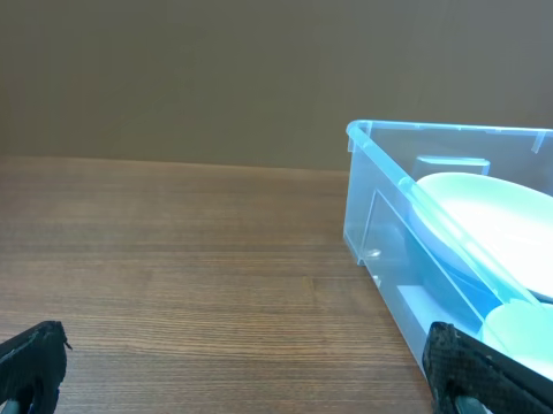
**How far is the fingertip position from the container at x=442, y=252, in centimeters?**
19.0 centimeters

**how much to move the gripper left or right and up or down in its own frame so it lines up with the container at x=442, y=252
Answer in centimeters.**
right 12.5 centimeters and down 5.8 centimeters

